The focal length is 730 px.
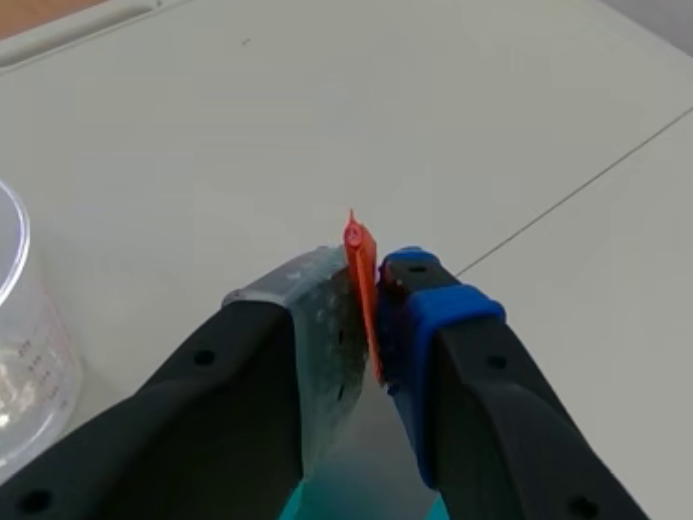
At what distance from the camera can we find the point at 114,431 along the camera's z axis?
0.077m

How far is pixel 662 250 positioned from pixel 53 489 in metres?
0.308

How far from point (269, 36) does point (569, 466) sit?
0.395 m

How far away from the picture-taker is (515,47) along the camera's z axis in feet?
1.364

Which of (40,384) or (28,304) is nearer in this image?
(28,304)

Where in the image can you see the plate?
[367, 470]

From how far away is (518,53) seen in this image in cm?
41.3

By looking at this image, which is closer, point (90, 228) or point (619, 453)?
point (619, 453)

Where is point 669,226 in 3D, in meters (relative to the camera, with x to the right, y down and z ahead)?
(0.154, -0.016, 0.331)

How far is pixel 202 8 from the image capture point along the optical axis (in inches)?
17.45

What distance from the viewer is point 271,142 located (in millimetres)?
376

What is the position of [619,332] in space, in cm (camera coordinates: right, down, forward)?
(11.6, 3.1, 29.9)

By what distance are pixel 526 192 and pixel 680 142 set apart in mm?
94

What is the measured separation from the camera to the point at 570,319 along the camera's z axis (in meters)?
0.304

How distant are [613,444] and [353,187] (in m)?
0.168

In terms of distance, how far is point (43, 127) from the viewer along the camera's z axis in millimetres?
384

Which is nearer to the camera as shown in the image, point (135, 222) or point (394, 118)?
point (135, 222)

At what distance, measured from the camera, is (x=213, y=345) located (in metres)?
0.096
